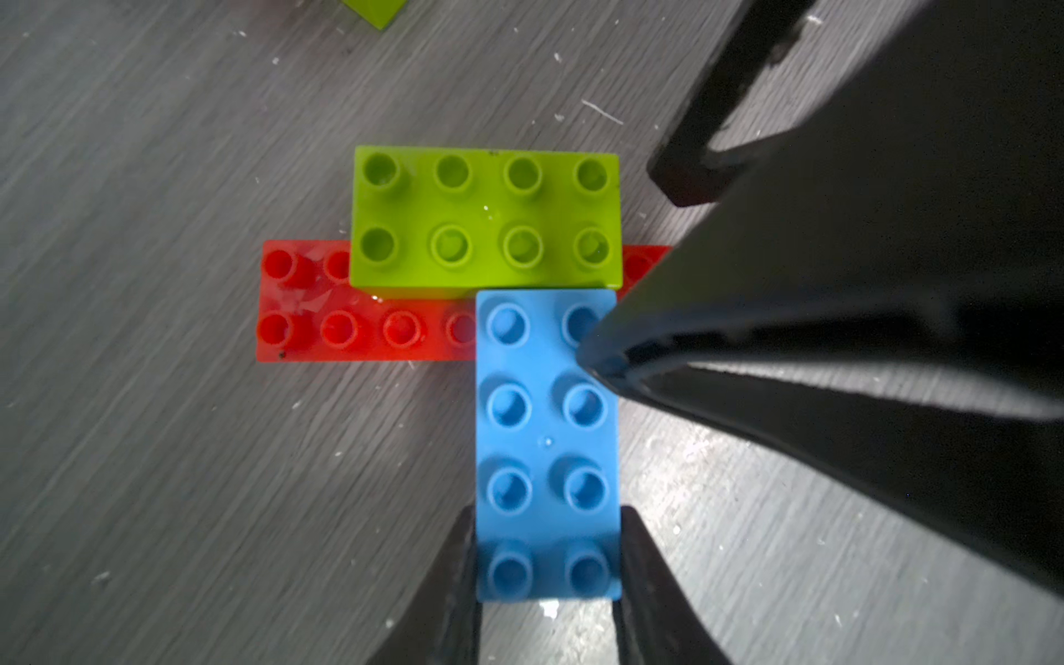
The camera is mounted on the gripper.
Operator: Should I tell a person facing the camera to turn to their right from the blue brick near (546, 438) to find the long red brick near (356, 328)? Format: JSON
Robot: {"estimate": "yes"}
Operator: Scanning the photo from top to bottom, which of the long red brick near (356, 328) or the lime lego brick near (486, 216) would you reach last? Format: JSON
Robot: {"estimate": "the long red brick"}
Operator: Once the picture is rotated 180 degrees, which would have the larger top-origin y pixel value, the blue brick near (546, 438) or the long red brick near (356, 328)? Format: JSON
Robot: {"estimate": "the long red brick"}
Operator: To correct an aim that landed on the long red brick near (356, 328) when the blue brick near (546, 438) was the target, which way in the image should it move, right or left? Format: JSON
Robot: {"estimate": "right"}
